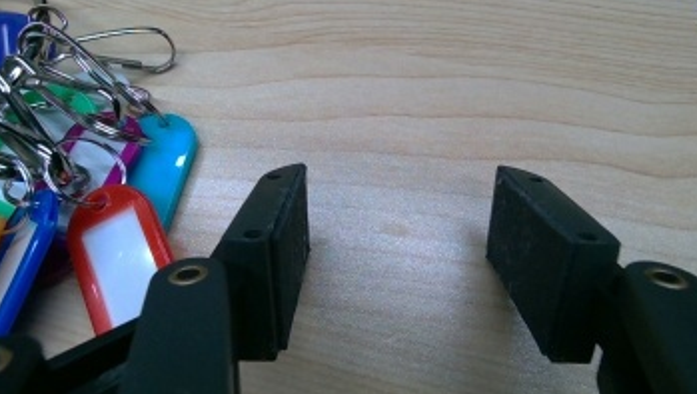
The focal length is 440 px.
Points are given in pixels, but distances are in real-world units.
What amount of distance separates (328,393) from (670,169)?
0.366ft

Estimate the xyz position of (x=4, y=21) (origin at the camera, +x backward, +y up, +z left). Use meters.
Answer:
(-0.138, 0.055, 0.108)

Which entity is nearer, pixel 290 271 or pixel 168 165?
pixel 290 271

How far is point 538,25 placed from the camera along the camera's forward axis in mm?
148

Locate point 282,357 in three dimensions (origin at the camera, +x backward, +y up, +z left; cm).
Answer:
(-10.0, -3.6, 1.5)

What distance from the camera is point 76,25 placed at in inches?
5.99

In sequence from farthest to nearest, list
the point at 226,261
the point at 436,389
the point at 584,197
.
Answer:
the point at 584,197 → the point at 436,389 → the point at 226,261

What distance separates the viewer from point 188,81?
0.139 m

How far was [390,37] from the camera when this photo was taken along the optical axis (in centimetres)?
14.6

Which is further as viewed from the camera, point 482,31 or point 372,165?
point 482,31

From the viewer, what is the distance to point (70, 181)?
0.103 meters

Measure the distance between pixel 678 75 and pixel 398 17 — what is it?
0.094 m

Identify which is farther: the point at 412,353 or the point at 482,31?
the point at 482,31

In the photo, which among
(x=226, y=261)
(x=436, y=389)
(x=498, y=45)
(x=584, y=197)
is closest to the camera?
(x=226, y=261)

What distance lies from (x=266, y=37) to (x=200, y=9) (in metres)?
0.029

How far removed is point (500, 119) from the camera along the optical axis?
0.129 m

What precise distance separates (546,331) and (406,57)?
0.098 meters

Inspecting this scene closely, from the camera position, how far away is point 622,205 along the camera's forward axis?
115 mm

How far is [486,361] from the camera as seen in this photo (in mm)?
99

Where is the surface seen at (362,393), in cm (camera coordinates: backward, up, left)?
(-9.7, -4.3, -0.3)

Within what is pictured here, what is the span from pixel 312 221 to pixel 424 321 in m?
0.038

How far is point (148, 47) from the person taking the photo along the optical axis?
5.75 inches

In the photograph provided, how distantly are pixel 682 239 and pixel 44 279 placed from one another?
16.0cm
